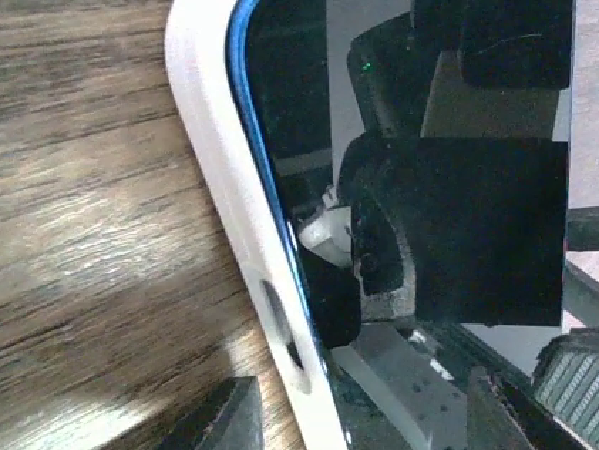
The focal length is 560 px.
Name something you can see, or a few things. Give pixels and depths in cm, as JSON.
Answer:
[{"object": "white case", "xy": [208, 143], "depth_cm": 7.5}, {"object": "table", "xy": [30, 215], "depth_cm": 6.9}, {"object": "phone", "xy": [456, 73], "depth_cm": 8.9}]

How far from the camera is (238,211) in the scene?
0.080 meters

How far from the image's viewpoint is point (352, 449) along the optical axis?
10.6cm

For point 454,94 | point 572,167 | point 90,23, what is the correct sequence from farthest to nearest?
point 572,167 → point 454,94 → point 90,23

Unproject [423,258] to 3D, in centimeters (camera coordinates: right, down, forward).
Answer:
(2.2, 0.6, 9.8)

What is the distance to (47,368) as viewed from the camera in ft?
0.250

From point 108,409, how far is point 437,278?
58 mm

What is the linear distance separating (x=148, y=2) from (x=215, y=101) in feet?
0.048

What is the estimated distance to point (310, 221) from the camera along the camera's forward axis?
0.084 m

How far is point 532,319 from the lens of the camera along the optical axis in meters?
0.113

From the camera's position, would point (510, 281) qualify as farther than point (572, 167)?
No

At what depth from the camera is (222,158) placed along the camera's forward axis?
0.245ft

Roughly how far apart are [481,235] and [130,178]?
63 mm

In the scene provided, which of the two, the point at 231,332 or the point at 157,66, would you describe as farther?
the point at 231,332

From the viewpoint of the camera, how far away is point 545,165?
10.2 cm

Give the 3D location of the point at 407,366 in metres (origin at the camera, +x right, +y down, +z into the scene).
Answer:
(0.021, 0.027, 0.106)

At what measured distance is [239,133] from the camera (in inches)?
2.88

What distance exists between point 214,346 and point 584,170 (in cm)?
14.0
